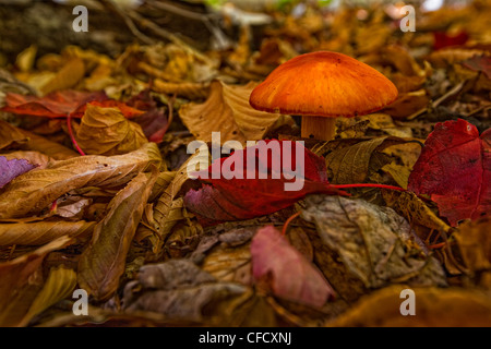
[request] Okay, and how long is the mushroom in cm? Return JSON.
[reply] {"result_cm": 6.0}
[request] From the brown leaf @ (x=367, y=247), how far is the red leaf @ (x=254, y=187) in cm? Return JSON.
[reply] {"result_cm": 4.6}
